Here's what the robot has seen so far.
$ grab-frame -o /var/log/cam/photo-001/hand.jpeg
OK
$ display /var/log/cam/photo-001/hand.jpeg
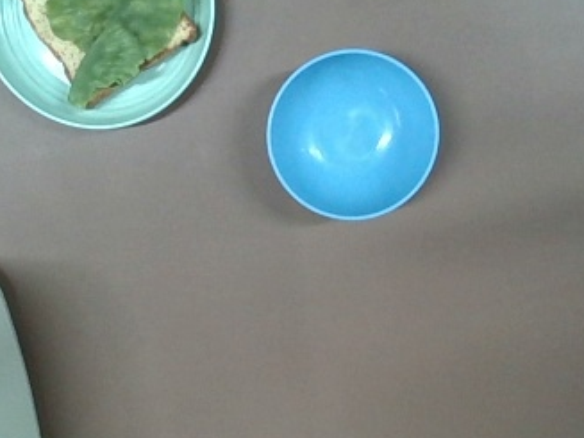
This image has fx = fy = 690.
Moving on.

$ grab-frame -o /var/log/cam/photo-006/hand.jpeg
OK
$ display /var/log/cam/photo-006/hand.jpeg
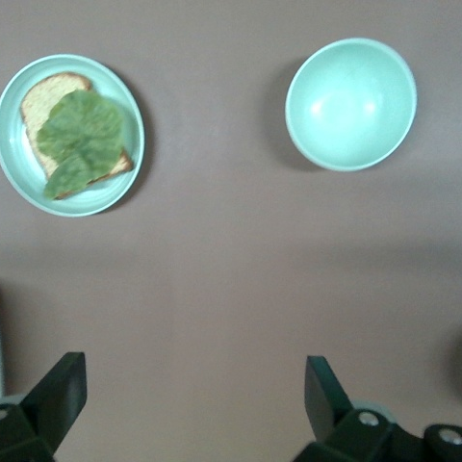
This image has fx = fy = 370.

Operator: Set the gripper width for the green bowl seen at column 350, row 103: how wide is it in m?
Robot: about 0.140 m
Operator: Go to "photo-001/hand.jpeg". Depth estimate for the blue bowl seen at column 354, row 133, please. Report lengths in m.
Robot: about 0.587 m
